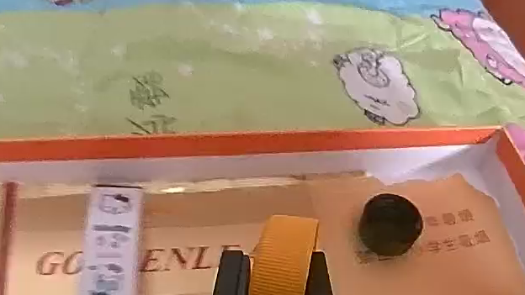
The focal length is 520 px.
- Which way must the camera pan, right or left, for the shallow orange-rimmed box seen at (479, 153) to leave the frame without ever passing the middle?
- left
- For someone behind the camera facing the same way, is the black cap seen at (391, 222) on their left-hand side?
- no
